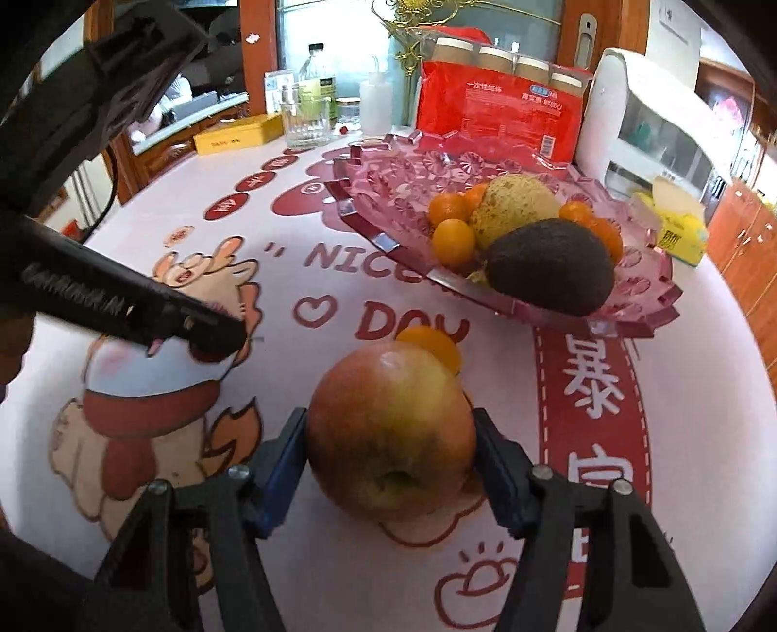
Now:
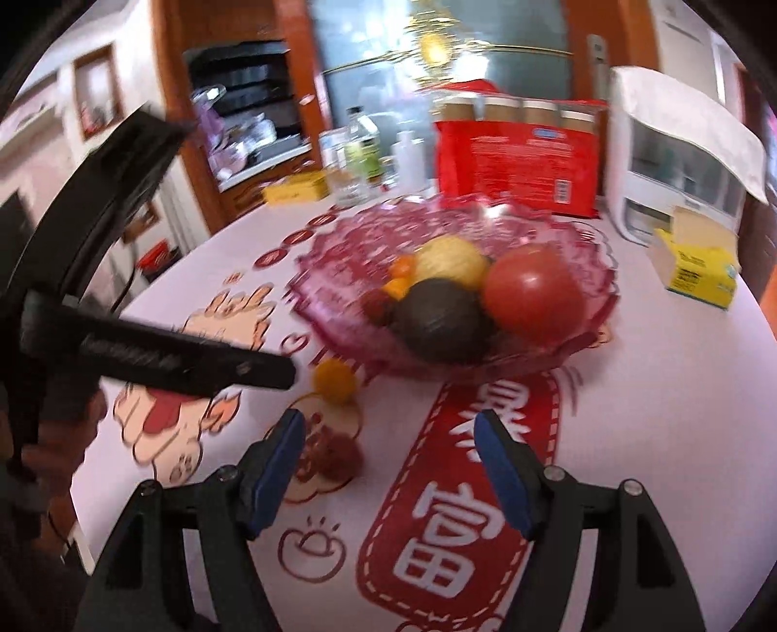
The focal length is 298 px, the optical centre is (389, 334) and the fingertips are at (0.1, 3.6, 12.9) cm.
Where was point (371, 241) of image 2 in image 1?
[393, 175]
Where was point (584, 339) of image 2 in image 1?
[673, 292]
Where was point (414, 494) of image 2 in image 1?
[563, 471]
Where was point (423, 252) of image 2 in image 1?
[499, 189]
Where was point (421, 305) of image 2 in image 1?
[549, 246]
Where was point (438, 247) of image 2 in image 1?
[518, 185]
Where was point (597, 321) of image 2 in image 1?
[669, 274]
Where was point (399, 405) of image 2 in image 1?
[502, 372]
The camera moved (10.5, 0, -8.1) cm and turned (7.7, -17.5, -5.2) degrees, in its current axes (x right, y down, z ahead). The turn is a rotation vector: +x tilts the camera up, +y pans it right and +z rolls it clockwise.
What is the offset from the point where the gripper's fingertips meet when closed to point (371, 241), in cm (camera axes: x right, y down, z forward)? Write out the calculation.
Match in image 1: (393, 175)
Lens distortion: large, but it mostly cancels out here
Corrected for the turn = (393, 175) rotated by (-7.7, 17.5, 5.2) degrees = (497, 221)
Shift in x = 497 - 371 = 126 px
Pixels from centre = 497 - 389 = 108 px
Depth = (focal length * move right - pixels from centre * move ahead) / shift = (298 * 10.5 - 108 * (-8.1)) / 126 = (3129 - (-874.8)) / 126 = 4003.8 / 126 = 31.8 cm
Right of the camera: about -2.0 cm
Down from the camera: about -10.3 cm
From the fingertips = (right, down, depth) - fingertips = (-2.0, -10.3, 31.8) - (0.1, 3.6, 12.9) = (-2.1, -13.9, 18.9) cm
Between the fingers? no
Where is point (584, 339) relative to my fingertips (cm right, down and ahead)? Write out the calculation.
Match in image 1: (673, 292)
Lens distortion: too large to triangulate
Estimated depth: about 14.6 cm
Right of the camera: about 11.3 cm
Down from the camera: about 0.3 cm
From the fingertips = (right, down, depth) - fingertips = (11.3, 0.3, 14.6) - (0.1, 3.6, 12.9) = (11.2, -3.3, 1.7) cm
Between the fingers? no
